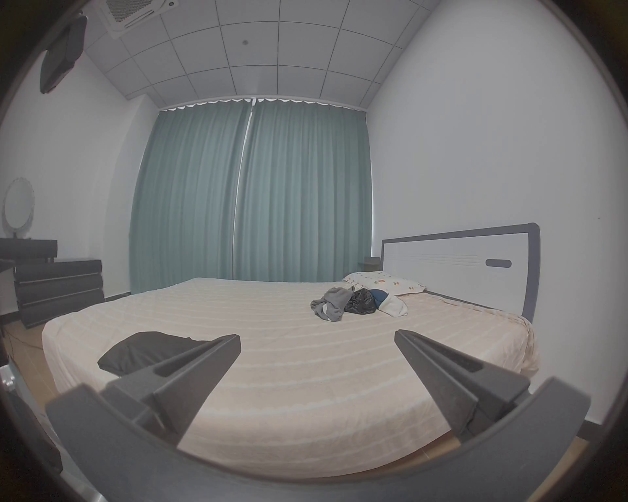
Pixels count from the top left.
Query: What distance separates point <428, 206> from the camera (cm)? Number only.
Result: 113.1
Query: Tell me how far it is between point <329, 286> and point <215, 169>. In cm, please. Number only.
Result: 190.8
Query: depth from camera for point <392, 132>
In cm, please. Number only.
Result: 153.0
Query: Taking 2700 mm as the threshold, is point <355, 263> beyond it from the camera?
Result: nope
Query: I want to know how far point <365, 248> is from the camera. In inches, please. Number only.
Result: 83.5
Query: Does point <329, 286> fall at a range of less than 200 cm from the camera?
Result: yep
